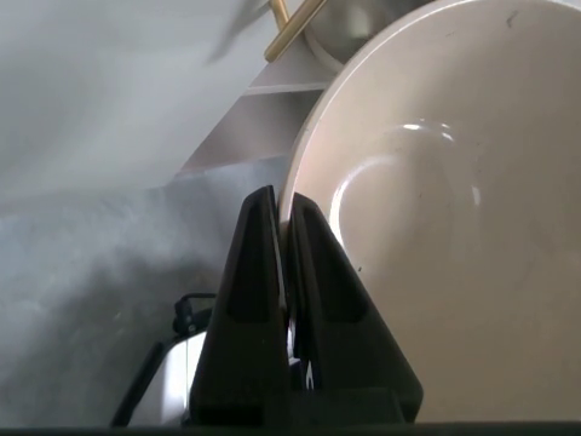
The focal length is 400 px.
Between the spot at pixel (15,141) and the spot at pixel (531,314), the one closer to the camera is the spot at pixel (531,314).
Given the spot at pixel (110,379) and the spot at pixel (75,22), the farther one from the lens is the spot at pixel (110,379).
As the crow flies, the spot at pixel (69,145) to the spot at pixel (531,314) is 0.377 m.
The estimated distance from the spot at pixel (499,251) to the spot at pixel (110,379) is 0.670 m.
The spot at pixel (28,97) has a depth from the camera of 0.249 m.
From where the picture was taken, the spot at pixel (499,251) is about 0.171 m away.
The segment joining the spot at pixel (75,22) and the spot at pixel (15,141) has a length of 0.160 m.
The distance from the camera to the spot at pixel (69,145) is 0.358 m.
